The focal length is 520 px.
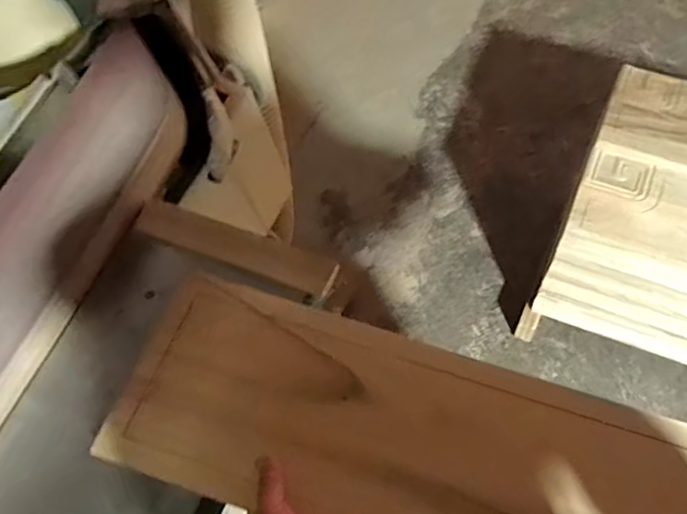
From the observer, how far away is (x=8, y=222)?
1.925ft

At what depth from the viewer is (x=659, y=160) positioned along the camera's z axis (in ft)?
3.287

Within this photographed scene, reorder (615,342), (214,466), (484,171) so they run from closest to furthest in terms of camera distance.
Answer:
(214,466)
(615,342)
(484,171)

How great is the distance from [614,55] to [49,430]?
189.6 cm

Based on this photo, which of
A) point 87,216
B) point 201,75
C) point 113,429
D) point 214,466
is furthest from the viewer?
point 201,75

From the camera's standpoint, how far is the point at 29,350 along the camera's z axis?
63.7 cm

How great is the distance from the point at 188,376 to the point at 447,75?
5.077ft

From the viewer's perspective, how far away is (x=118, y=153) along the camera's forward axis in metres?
0.699

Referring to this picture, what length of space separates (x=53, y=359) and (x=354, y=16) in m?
1.803

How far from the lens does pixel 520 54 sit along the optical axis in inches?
74.10

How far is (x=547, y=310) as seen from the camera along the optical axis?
1.247m

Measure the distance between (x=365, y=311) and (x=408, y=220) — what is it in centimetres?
32.3

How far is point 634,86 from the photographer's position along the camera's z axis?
1065 millimetres

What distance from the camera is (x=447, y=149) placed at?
175.1cm

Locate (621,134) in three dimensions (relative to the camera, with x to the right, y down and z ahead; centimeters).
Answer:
(57.4, -25.0, 103.1)

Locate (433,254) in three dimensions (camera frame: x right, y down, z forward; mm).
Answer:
(279, 0, 1547)

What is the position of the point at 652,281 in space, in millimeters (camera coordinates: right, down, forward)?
(622, 48, 960)

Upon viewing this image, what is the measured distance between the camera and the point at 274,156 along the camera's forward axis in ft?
3.320

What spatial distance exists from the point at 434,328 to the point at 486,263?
0.811ft

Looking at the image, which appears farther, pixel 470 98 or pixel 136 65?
pixel 470 98

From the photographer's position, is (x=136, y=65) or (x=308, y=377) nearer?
(x=308, y=377)

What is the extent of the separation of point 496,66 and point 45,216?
5.533ft

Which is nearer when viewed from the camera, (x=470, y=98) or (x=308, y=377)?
(x=308, y=377)
